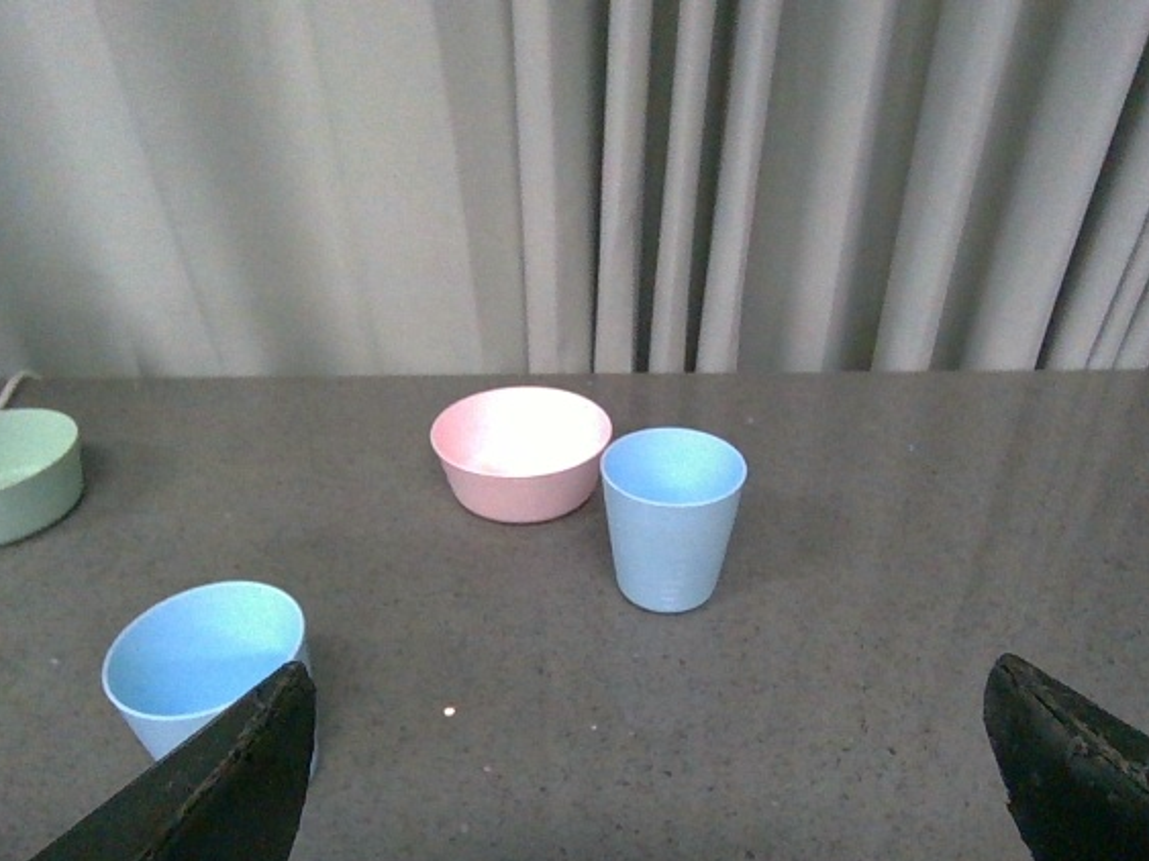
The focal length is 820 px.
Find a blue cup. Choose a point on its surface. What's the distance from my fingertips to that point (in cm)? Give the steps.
Where the fingertips would meet: at (644, 681), depth ≈ 10.0 cm
Blue cup: at (672, 480), depth ≈ 47.1 cm
Ahead = object depth - fingertip depth = 47.1 - 10.0 = 37.1 cm
Right of the fingertips ≈ 4.5 cm
Down from the fingertips ≈ -3.3 cm
Straight-line distance = sqrt(ahead^2 + right^2 + down^2) = sqrt(37.1^2 + 4.5^2 + (-3.3)^2) = 37.5 cm
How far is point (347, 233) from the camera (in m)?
0.659
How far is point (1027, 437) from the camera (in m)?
0.617
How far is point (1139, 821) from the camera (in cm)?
7.5
